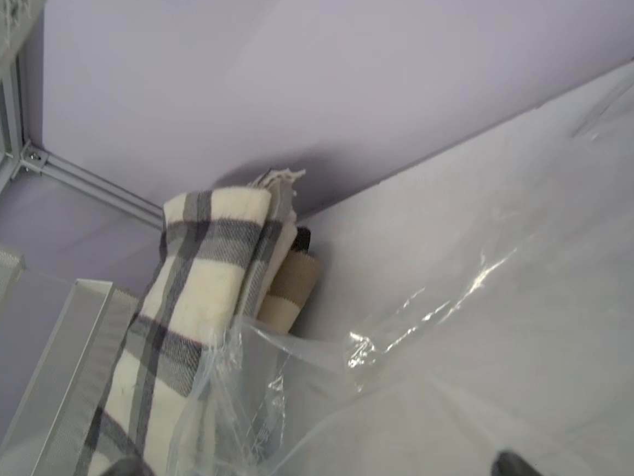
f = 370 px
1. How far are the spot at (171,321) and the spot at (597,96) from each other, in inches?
16.5
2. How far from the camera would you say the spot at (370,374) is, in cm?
32.3
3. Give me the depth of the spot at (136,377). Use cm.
41.4
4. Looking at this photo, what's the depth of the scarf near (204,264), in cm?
39.7
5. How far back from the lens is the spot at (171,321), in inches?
15.6
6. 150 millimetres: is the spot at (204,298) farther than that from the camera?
Yes.
